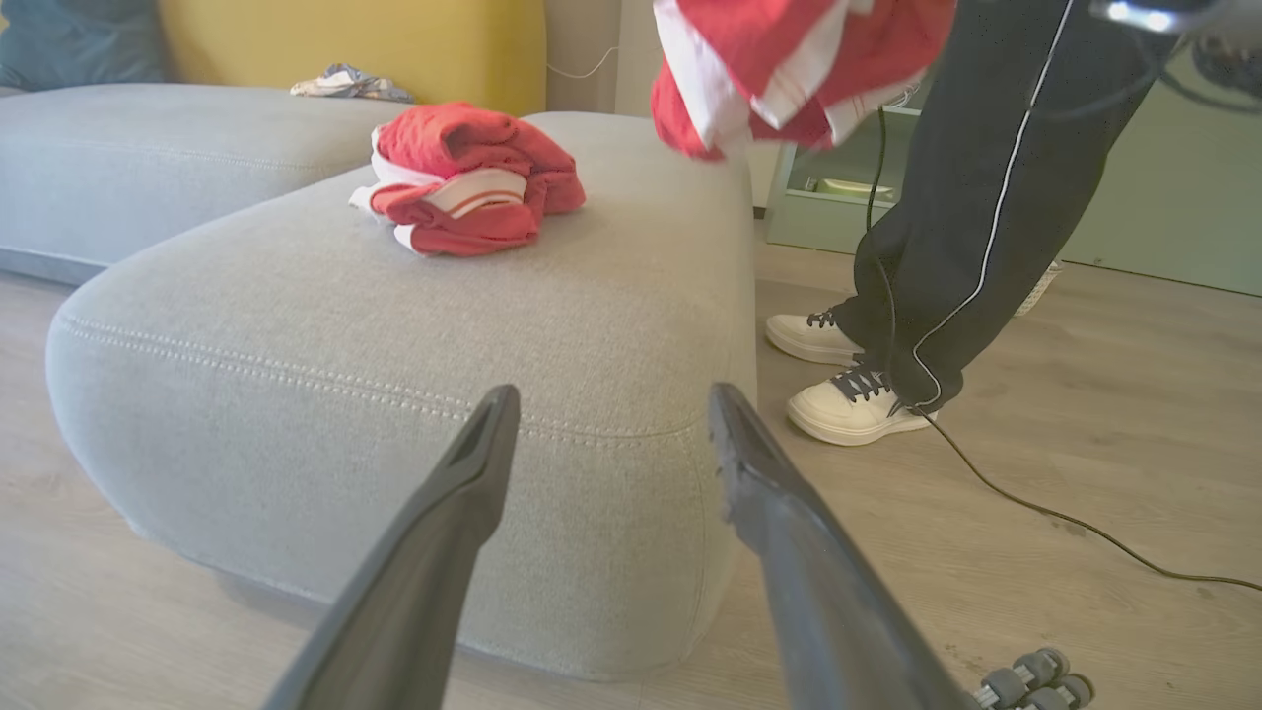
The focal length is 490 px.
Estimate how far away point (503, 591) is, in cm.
31.9
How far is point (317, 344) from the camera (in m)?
0.307
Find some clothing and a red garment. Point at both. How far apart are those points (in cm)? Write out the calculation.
Clothing: at (475, 174), depth ≈ 35.2 cm
Red garment: at (812, 60), depth ≈ 21.2 cm
Difference across the image ≈ 19.3 cm
Depth difference = 35.2 - 21.2 = 14.0 cm
Distance = √(difference across the image² + depth difference²) = √(19.3² + 14.0²) = 23.8 cm
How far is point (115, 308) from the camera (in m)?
0.335
